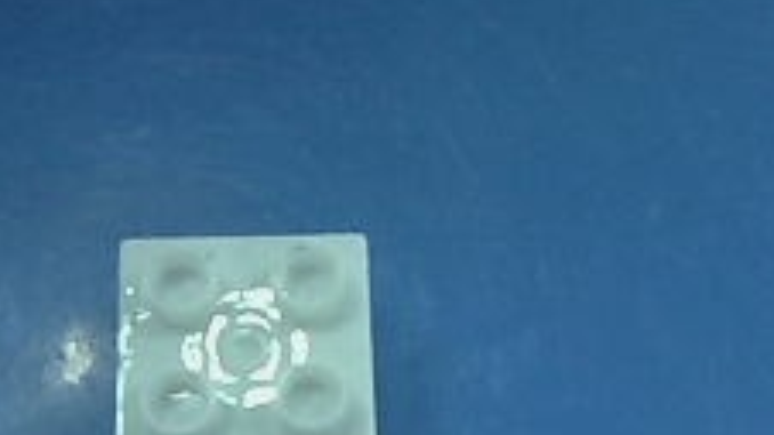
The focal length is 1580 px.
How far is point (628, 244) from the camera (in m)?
0.237
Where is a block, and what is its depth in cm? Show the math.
Position in the image: (241, 333)
Edges: (119, 376), (372, 370)
Span in the image = √((372 - 119)² + (376 - 370)²) = 253 px
True span ≈ 3.1 cm
Distance = focal length × true span / span in the image = 1580 × 3.1 / 253 = 19.4 cm
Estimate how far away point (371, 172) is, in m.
0.236
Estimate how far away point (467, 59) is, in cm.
24.5
